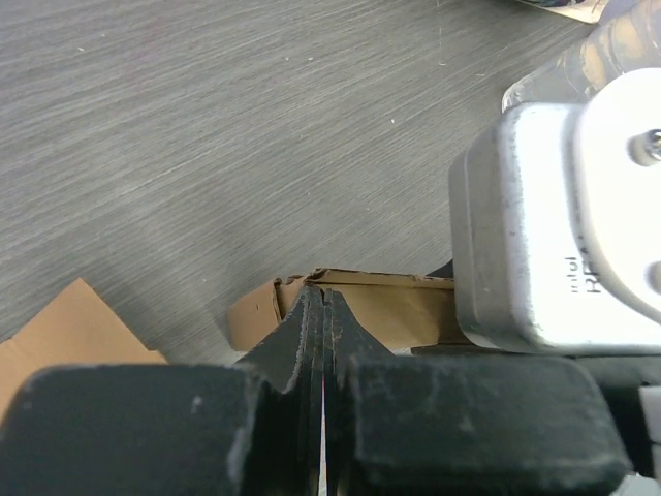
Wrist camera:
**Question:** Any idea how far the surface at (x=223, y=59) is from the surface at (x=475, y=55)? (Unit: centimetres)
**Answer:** roughly 26.7 centimetres

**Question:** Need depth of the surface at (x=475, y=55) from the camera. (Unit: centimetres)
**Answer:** roughly 42.7 centimetres

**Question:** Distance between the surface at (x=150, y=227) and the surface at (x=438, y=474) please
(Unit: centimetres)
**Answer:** roughly 28.5 centimetres

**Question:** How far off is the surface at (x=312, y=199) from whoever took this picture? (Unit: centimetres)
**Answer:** roughly 32.8 centimetres

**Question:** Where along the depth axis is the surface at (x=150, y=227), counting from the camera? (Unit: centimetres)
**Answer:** roughly 27.9 centimetres

